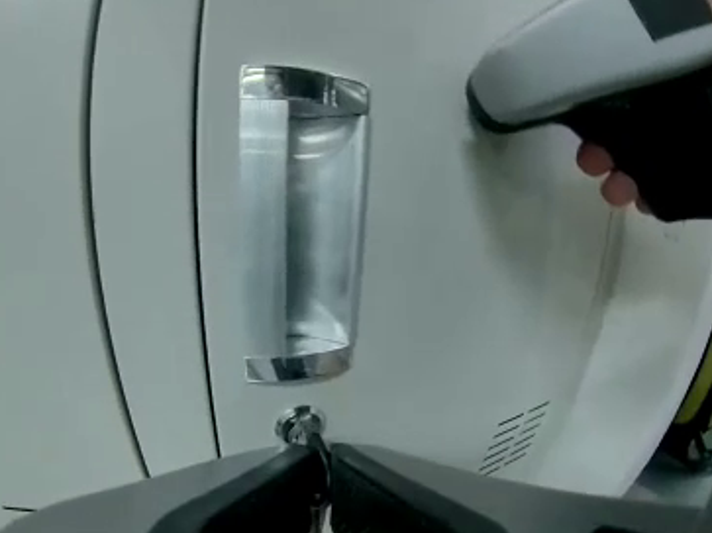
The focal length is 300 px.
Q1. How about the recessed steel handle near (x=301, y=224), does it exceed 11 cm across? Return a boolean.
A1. False

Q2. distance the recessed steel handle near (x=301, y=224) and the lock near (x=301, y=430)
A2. About 9 cm

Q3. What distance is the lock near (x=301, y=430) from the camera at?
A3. About 13 cm

